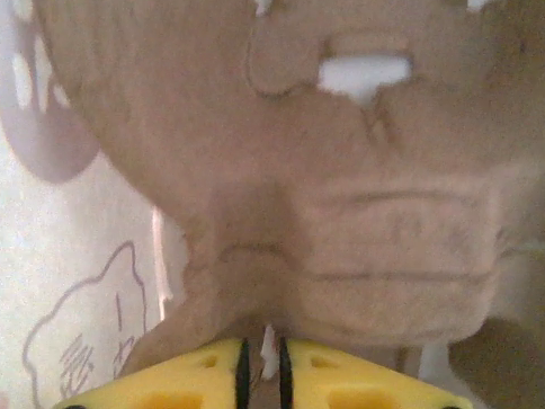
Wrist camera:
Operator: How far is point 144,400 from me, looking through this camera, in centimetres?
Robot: 6.9
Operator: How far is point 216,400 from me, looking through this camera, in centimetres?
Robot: 6.6
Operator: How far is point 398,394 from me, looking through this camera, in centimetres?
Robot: 6.8
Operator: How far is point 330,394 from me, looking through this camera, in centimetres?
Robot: 6.9
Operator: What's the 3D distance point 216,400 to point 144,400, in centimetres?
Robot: 1.2
